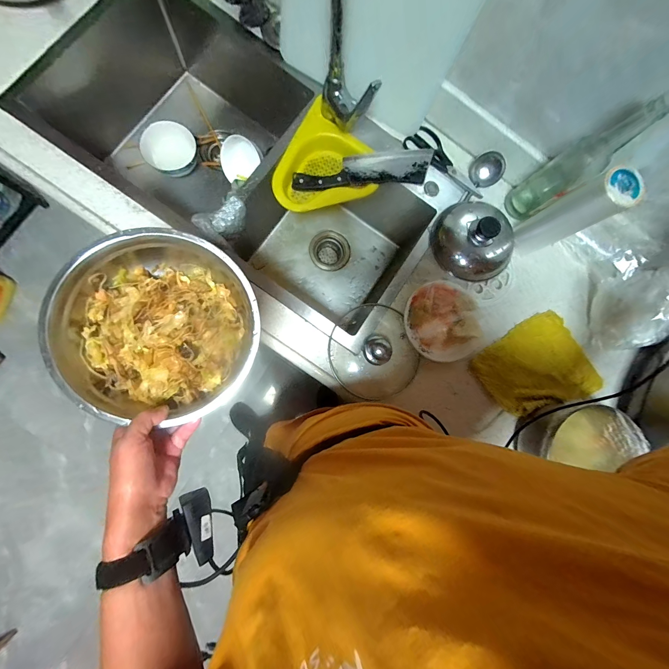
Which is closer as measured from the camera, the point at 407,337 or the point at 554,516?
the point at 554,516

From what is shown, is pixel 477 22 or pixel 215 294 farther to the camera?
pixel 477 22

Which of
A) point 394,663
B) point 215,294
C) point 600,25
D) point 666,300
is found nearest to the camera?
point 394,663

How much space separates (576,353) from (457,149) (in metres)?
0.525

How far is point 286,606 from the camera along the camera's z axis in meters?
0.172

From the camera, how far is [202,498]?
32.9cm

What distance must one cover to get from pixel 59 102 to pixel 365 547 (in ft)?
3.459

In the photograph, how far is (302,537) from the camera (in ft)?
0.672

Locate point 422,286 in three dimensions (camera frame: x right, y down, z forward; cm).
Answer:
(17.9, -9.8, 60.5)

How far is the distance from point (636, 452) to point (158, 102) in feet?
4.412

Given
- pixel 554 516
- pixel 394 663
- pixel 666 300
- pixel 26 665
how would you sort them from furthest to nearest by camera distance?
pixel 26 665 → pixel 666 300 → pixel 554 516 → pixel 394 663

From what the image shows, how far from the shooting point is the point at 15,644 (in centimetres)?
109.0

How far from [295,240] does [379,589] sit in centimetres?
77.6

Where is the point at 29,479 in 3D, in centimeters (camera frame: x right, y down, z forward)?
(-122.6, 58.1, 119.3)

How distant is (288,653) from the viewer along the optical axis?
152 millimetres

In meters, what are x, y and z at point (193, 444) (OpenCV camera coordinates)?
(-0.589, 0.460, 1.240)

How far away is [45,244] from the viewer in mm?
1313

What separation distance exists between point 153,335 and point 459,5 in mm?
673

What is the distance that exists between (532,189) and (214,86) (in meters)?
0.864

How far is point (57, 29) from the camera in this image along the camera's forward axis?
57.1 cm

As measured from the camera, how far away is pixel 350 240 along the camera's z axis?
0.849 metres

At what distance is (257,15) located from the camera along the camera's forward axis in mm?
610
